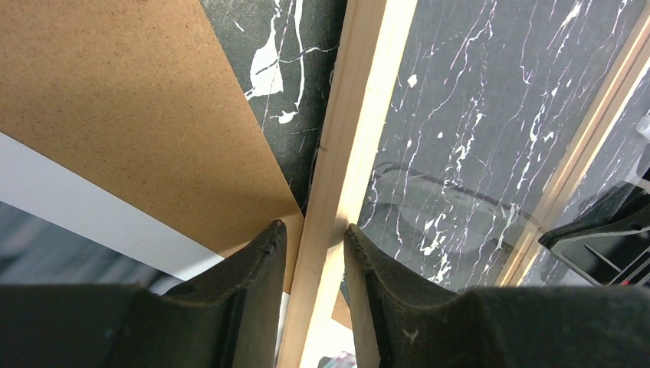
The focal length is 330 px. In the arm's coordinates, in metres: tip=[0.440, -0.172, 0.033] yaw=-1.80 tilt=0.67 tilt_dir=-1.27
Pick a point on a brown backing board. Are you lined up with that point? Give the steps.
Brown backing board: pixel (123, 103)
Where the gripper would land, going straight down: (312, 225)
Error right in the picture ≈ -0.059 m
Error up in the picture ≈ 0.063 m
Picture right, in the arm's axes = (cos(yaw), sin(yaw)) = (cos(-1.80), sin(-1.80)) = (-0.227, -0.974)
Picture up, in the arm's axes = (-sin(yaw), cos(yaw)) = (0.974, -0.227)
Move = error right × picture right + error up × picture up = -0.059 × (-0.227, -0.974) + 0.063 × (0.974, -0.227) = (0.075, 0.043) m
Goal = tip + move = (0.440, -0.172) + (0.075, 0.043) = (0.515, -0.129) m
Length of the move = √(0.075² + 0.043²) = 0.086 m
Lined up (within 0.02 m)? 0.086 ≥ 0.02, so no
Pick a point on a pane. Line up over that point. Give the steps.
Pane: pixel (504, 68)
Where the gripper would land, going straight down: (312, 225)
Error right in the picture ≈ 0.151 m
Error up in the picture ≈ 0.050 m
Picture right, in the arm's axes = (cos(yaw), sin(yaw)) = (cos(-1.80), sin(-1.80)) = (-0.227, -0.974)
Picture up, in the arm's axes = (-sin(yaw), cos(yaw)) = (0.974, -0.227)
Move = error right × picture right + error up × picture up = 0.151 × (-0.227, -0.974) + 0.050 × (0.974, -0.227) = (0.014, -0.158) m
Goal = tip + move = (0.440, -0.172) + (0.014, -0.158) = (0.454, -0.330) m
Length of the move = √(0.014² + (-0.158)²) = 0.159 m
Lined up before moving (within 0.02 m)? 0.159 ≥ 0.02, so no
